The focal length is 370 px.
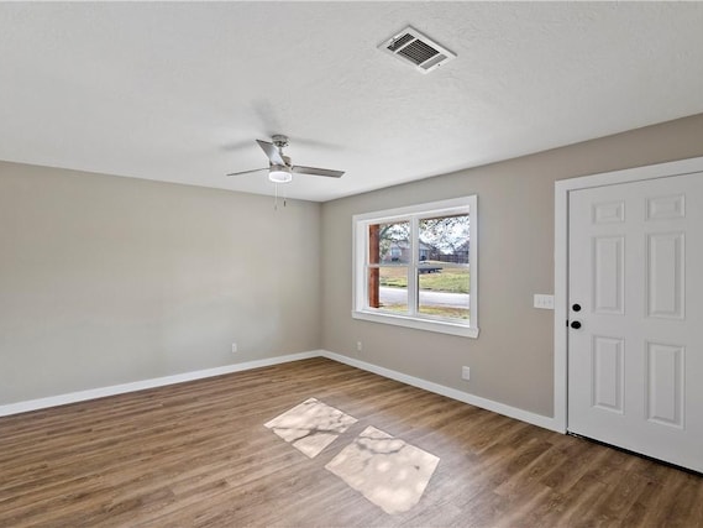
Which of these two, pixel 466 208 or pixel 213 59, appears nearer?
pixel 213 59

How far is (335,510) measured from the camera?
2224 mm

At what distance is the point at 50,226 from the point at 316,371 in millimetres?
3561

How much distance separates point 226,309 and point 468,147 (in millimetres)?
3744

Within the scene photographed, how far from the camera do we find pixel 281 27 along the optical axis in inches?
64.1

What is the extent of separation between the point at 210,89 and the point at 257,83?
0.31 m

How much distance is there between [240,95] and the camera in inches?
89.9

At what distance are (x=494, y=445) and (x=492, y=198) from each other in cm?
232

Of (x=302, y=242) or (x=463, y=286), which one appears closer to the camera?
(x=463, y=286)

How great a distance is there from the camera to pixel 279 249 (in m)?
5.67

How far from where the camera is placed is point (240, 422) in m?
3.50

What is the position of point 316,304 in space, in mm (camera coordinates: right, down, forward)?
(-572, 678, 6077)

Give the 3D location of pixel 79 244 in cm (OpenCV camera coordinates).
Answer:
(-302, -22, 407)

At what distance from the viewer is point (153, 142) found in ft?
10.4

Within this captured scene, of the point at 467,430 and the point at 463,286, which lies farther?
the point at 463,286

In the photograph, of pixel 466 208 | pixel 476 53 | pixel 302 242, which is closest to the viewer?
pixel 476 53

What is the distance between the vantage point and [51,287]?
154 inches

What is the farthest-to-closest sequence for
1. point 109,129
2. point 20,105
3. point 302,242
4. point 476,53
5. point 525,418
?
point 302,242 → point 525,418 → point 109,129 → point 20,105 → point 476,53

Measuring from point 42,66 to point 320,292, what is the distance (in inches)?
181

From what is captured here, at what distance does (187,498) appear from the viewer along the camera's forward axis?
234cm

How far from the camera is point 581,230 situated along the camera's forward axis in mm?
3146

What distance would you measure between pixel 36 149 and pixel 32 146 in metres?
0.08

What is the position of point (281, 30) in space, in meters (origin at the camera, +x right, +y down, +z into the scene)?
(-0.32, -1.05, 1.65)
